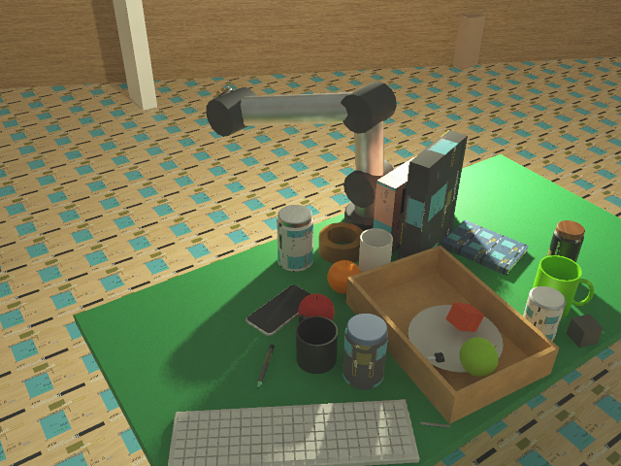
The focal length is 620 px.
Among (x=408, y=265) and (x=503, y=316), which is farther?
(x=408, y=265)

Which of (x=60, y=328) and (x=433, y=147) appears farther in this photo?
(x=60, y=328)

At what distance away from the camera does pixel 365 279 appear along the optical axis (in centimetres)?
139.7

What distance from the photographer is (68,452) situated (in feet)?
6.034

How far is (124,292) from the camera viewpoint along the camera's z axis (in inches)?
95.06

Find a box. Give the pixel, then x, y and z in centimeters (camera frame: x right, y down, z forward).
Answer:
(432, 194), at (28.1, -8.8, 142.3)

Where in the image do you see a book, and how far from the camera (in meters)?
[484,247], 1.569 meters

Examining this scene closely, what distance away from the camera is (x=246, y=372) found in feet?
4.116

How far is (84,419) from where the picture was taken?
193.4cm

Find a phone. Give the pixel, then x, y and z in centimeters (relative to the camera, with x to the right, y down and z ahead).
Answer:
(277, 311), at (-7.2, 17.4, 138.9)

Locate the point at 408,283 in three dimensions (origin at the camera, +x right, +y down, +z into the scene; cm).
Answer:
(23.5, 12.1, 147.4)

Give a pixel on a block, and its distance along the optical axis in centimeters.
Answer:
(465, 316), 128.5 centimeters

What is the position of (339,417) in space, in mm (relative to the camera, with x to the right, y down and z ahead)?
(53, 340, 1143)

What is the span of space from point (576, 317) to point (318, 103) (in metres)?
0.767

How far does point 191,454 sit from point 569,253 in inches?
36.88

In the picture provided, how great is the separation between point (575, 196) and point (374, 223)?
675mm

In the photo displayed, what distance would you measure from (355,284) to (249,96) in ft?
1.864

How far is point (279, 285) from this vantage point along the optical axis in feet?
4.828

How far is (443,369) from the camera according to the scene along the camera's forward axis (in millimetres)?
1227

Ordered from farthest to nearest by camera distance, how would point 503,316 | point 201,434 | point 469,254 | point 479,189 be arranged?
1. point 479,189
2. point 469,254
3. point 503,316
4. point 201,434

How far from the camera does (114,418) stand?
193.7cm
